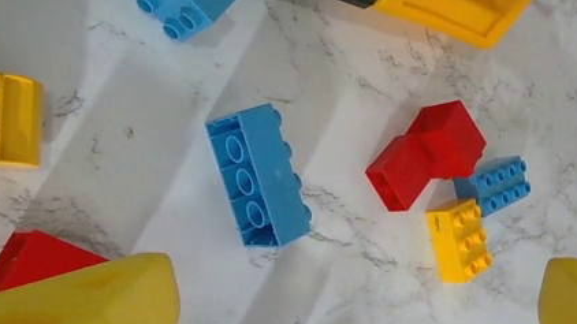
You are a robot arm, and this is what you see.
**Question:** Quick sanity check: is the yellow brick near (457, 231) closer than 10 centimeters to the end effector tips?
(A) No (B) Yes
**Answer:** A

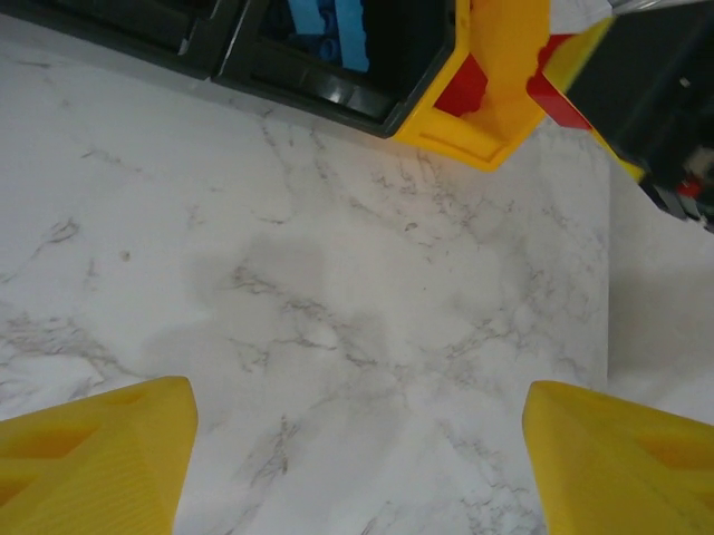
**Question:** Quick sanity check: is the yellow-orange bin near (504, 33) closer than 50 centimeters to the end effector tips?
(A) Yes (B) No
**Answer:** A

